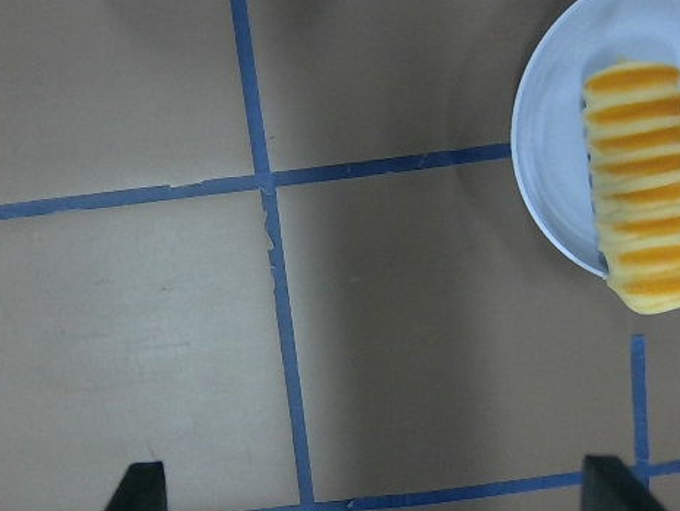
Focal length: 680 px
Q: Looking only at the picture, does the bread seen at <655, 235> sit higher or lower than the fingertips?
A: Higher.
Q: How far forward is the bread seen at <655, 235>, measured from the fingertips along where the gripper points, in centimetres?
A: Roughly 25.0 cm.
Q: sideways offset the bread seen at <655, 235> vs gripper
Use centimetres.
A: 19.1 cm right.
